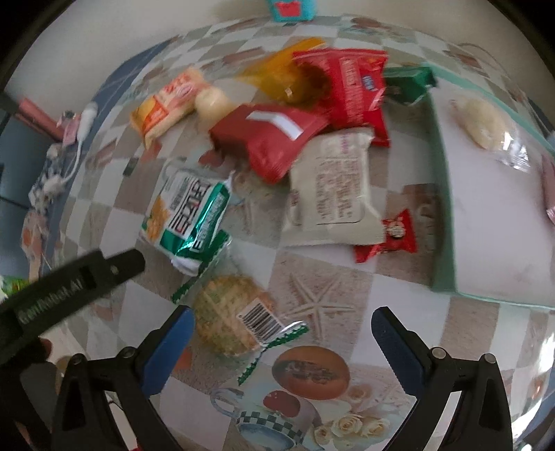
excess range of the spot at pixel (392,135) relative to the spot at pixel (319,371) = 2 centimeters
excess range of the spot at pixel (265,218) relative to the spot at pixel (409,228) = 3 centimeters
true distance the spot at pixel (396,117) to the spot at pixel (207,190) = 17 centimeters
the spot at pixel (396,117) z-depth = 15 centimeters
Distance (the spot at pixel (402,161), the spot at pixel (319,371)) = 17 centimeters
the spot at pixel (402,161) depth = 14 centimeters
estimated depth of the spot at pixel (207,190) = 13 centimeters
